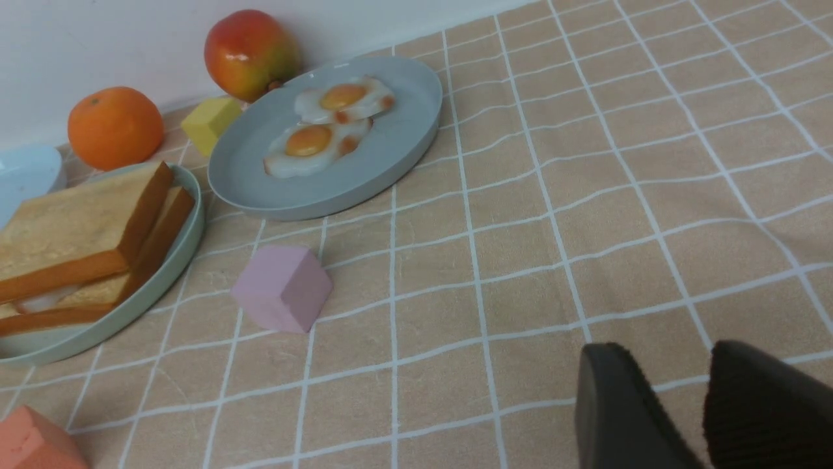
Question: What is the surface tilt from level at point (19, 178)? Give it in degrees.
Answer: 4

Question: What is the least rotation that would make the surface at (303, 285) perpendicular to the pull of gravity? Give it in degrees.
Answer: 90

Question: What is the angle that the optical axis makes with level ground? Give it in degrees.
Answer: 41

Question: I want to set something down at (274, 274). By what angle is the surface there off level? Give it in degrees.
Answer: 1

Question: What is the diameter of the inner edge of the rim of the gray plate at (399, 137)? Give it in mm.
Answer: 170

